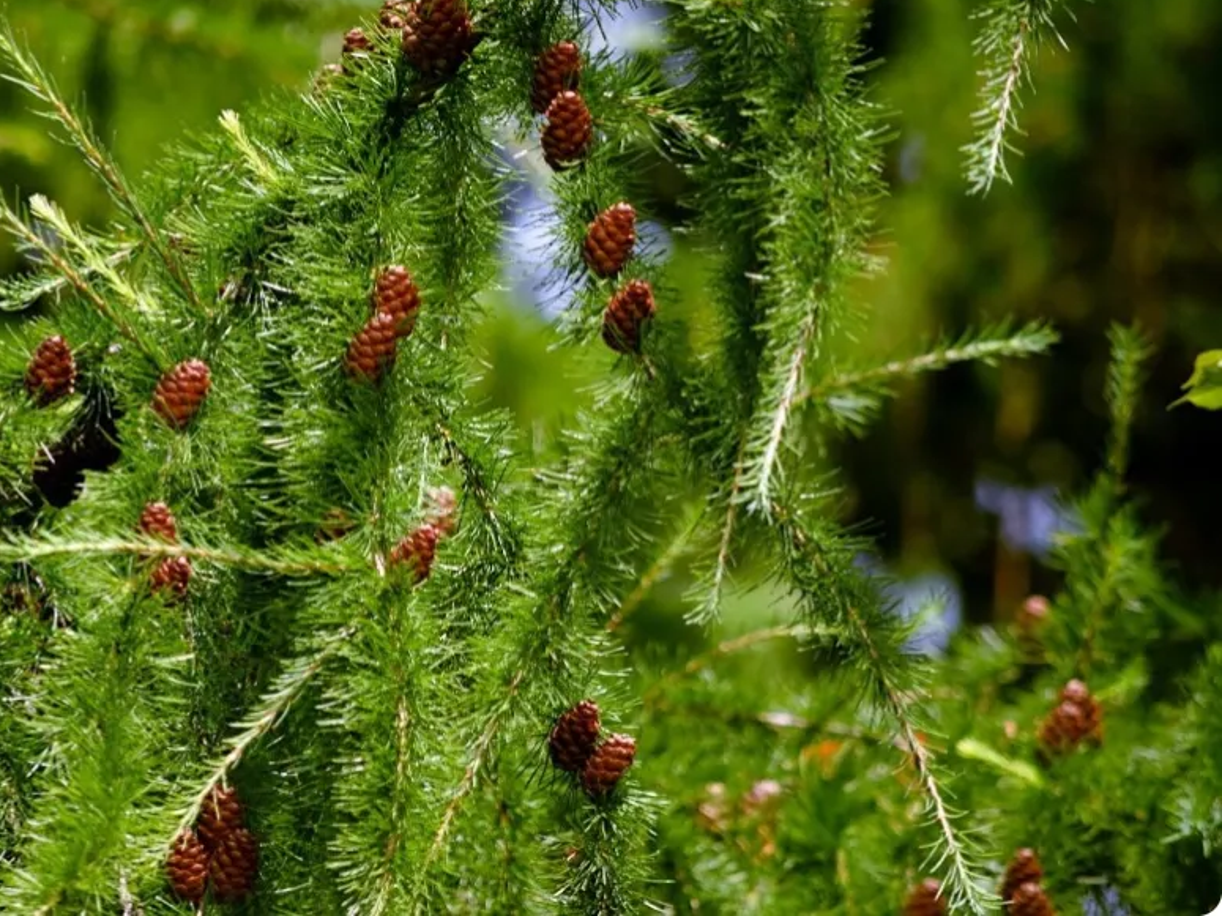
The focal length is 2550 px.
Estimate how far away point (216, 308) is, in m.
0.803
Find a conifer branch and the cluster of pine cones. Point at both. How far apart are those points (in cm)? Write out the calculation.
Conifer branch: at (68, 125), depth ≈ 85.3 cm
Cluster of pine cones: at (215, 852), depth ≈ 74.3 cm
Difference across the image ≈ 23.2 cm
Depth difference = 85.3 - 74.3 = 11.0 cm
Straight-line distance = sqrt(difference across the image^2 + depth difference^2) = sqrt(23.2^2 + 11.0^2) = 25.7 cm
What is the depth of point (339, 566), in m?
0.739
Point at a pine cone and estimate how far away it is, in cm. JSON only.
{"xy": [437, 29], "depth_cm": 79.2}
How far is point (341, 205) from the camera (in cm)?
79.2
